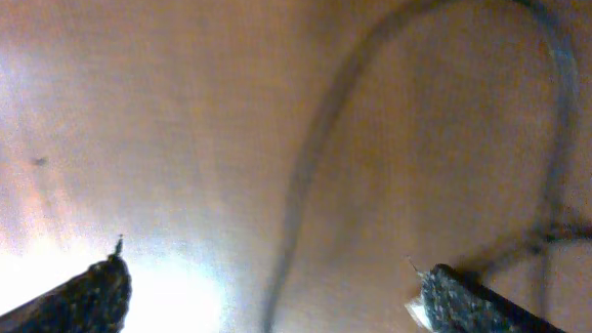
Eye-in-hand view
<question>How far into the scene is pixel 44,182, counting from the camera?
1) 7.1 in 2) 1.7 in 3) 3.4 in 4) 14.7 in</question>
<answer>1</answer>
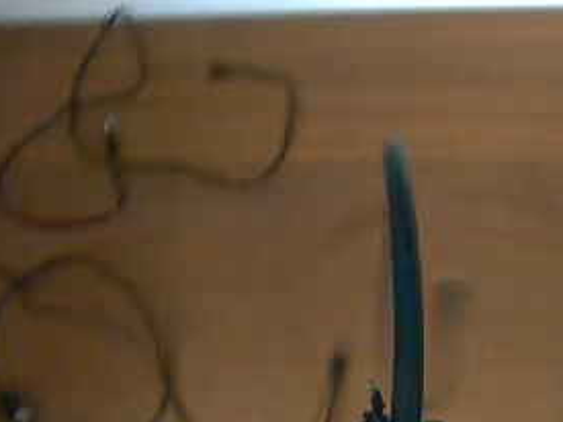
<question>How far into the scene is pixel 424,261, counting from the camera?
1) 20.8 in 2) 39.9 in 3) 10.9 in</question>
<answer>1</answer>
